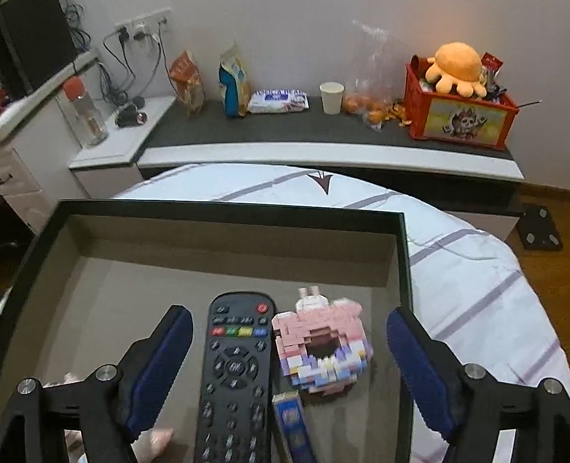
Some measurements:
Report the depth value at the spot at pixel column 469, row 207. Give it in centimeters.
The depth is 79.0 cm.
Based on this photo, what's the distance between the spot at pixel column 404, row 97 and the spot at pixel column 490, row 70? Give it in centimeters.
My estimate is 32.7 cm.
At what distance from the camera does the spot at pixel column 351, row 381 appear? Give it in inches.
Somewhere near 6.0 in.
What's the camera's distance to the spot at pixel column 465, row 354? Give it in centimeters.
Looks like 16.6 cm.
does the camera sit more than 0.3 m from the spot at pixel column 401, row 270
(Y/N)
N
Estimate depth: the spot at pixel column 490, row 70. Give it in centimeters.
72.2 cm from the camera.
